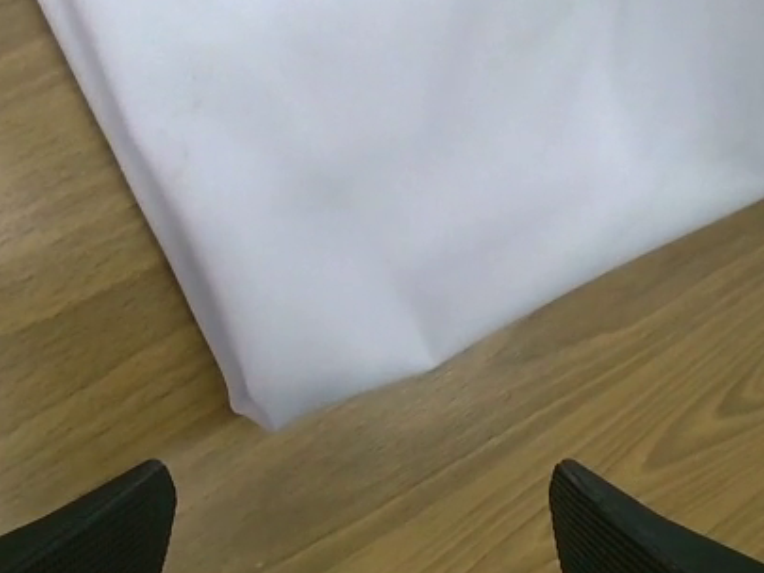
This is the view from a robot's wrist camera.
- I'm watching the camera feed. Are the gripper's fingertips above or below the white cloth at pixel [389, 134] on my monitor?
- below
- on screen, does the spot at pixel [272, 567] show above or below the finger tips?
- below
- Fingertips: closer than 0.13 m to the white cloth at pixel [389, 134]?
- yes
